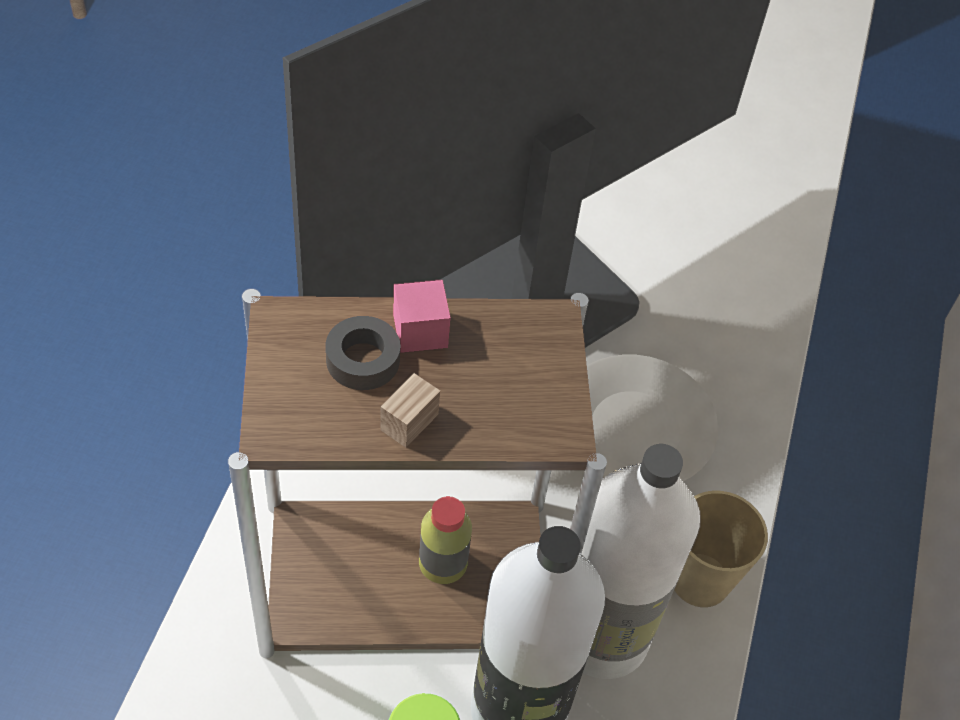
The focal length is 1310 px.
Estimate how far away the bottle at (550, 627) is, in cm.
101.2
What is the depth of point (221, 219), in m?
2.426
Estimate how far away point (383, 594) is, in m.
1.230
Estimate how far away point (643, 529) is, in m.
1.010
